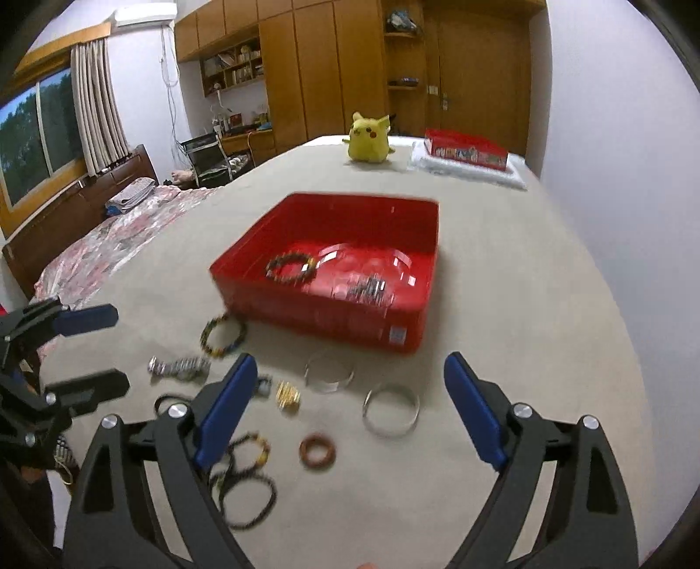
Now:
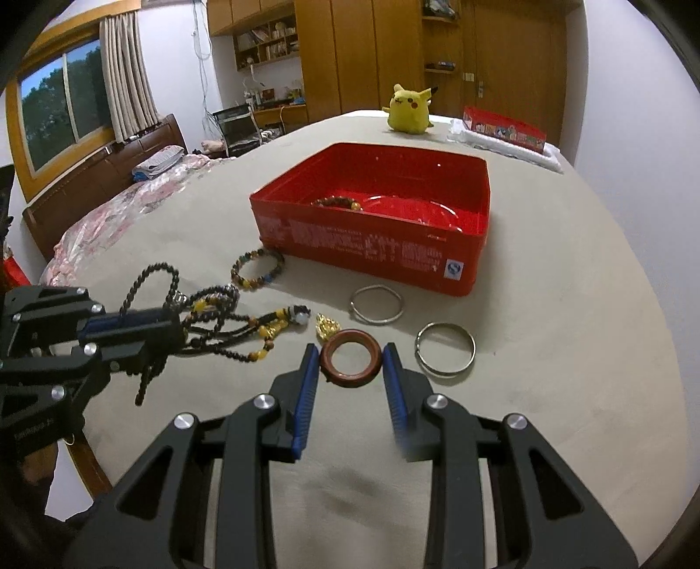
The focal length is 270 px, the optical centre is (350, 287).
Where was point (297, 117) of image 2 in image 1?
[264, 142]
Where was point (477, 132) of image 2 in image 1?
[438, 157]
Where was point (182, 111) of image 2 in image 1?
[151, 142]
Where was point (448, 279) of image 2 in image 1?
[393, 344]
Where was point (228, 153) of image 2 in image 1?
[198, 183]
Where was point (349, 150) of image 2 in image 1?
[304, 201]
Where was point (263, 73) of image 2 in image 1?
[229, 99]
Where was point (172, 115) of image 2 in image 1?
[142, 146]
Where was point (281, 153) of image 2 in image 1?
[243, 199]
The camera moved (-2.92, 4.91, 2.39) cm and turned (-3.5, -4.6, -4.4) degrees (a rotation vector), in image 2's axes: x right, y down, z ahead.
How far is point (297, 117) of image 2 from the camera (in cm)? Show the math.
Same point in image 1: (264, 142)
Lens distortion: too large to triangulate
Depth: about 222.5 cm
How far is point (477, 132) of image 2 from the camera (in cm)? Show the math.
Same point in image 1: (438, 157)
Lens distortion: too large to triangulate
Depth: about 62.1 cm
